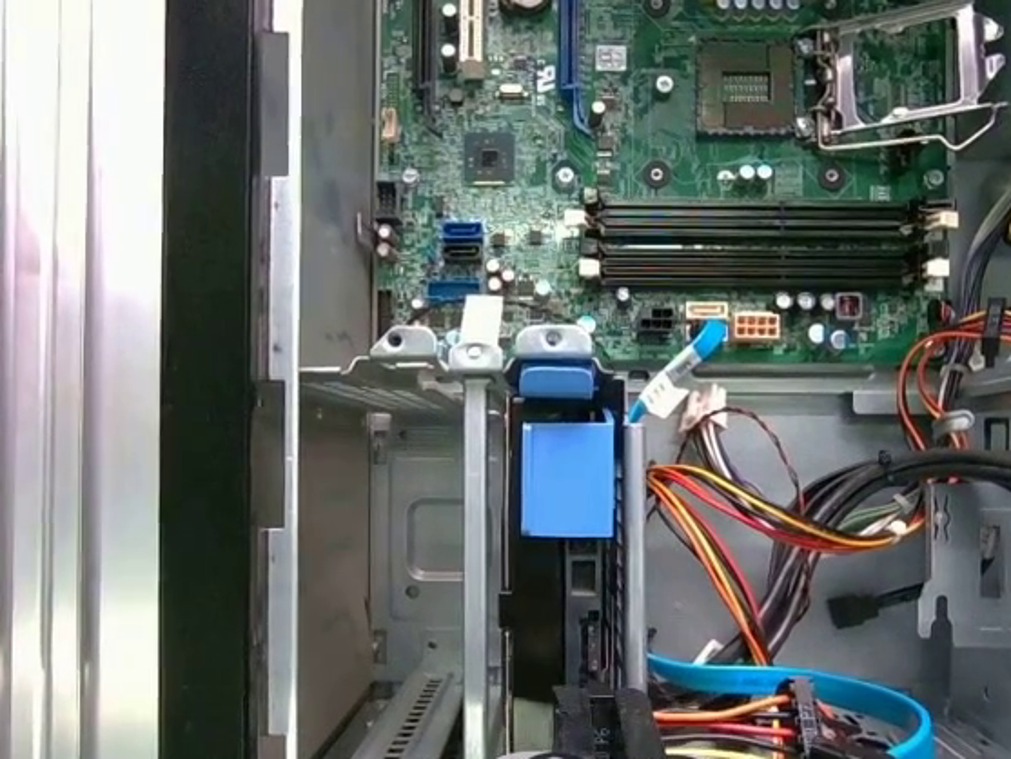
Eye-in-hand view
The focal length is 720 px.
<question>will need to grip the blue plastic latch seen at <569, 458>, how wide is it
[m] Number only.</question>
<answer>0.021</answer>
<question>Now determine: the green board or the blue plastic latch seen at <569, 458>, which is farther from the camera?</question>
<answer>green board</answer>
